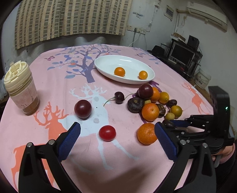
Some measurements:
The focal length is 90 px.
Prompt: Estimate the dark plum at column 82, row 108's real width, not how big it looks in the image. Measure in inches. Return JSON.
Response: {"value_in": 1.5}

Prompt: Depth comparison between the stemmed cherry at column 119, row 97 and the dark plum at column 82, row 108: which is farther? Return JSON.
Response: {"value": "stemmed cherry"}

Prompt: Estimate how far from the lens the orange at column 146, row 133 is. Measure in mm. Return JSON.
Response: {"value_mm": 152}

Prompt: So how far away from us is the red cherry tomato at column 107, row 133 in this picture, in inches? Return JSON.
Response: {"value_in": 5.9}

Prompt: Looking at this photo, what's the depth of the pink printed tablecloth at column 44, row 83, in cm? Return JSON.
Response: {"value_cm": 23.7}

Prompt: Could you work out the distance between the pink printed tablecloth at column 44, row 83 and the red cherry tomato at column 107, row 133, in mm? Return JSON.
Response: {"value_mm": 271}

